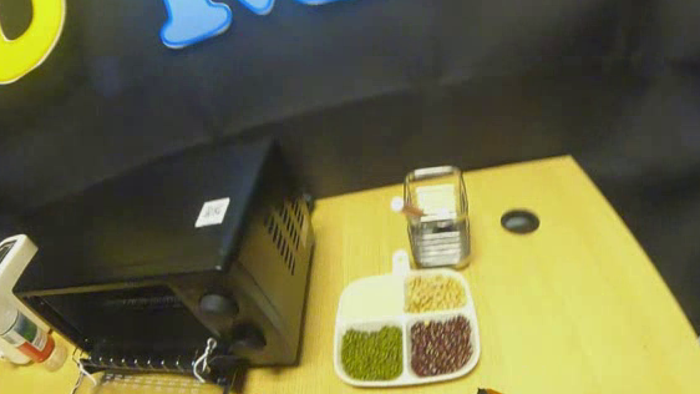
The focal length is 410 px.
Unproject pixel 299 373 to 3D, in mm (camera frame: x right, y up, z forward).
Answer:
(-59, -225, 407)

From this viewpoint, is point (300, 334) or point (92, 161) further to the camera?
point (92, 161)

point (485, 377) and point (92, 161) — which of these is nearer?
point (485, 377)

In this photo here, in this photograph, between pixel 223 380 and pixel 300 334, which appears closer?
pixel 223 380

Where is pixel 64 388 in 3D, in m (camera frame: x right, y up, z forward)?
(-0.476, -0.334, 0.449)

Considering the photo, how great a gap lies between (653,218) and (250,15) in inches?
29.16

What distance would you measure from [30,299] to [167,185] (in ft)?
0.847

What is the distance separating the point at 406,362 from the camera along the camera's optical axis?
1.224 feet

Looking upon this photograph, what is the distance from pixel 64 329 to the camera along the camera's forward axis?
1.329 ft

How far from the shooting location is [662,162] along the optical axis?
1.714 feet

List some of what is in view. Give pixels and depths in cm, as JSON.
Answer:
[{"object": "bean tray", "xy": [406, 328], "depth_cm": 41.1}, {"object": "oven", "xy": [176, 263], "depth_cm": 32.0}, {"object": "bench", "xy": [599, 338], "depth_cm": 34.0}]

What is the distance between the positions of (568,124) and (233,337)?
1.853 ft

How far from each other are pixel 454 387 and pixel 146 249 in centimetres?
34.4

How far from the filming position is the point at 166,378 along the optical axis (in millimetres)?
421

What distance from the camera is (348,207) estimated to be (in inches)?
26.42

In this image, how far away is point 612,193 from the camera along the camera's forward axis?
0.591 metres

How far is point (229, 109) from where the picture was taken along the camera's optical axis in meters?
0.563

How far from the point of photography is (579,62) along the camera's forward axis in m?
0.465
